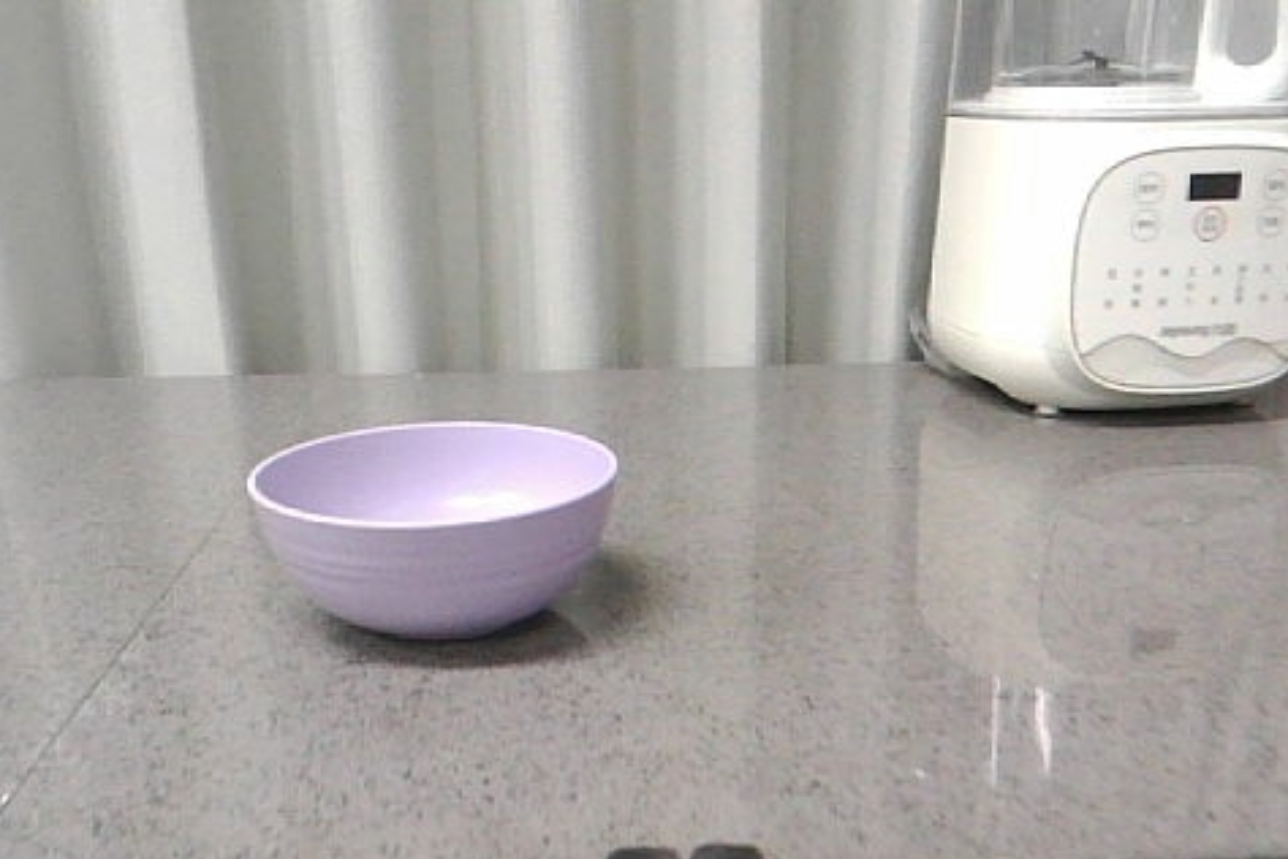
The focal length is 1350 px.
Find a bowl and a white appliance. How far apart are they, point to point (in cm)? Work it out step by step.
Bowl: at (433, 528), depth ≈ 43.6 cm
White appliance: at (1134, 202), depth ≈ 71.8 cm
Gap across the image ≈ 37.0 cm
Depth gap = 71.8 − 43.6 = 28.2 cm
Distance = √(gap across the image² + depth gap²) = √(37.0² + 28.2²) = 46.5 cm
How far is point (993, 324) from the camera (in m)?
0.792
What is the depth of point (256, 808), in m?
0.383
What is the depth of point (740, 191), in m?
0.911
